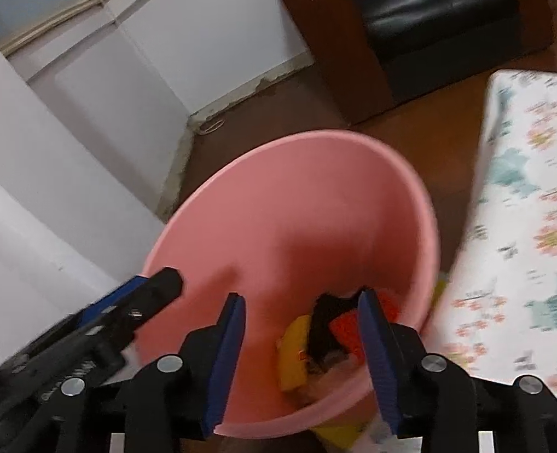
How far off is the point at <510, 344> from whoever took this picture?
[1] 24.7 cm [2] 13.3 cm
2
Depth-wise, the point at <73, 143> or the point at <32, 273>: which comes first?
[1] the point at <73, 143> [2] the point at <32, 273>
2
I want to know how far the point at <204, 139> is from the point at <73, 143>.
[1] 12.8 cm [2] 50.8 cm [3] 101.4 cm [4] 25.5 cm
3
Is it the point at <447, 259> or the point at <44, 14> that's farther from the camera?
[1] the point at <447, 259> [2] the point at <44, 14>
2
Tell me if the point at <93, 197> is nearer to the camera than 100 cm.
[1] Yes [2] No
1
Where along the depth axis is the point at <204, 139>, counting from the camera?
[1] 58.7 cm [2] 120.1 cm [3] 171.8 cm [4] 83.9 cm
3
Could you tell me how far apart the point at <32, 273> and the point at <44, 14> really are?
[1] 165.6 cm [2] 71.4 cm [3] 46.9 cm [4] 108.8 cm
4
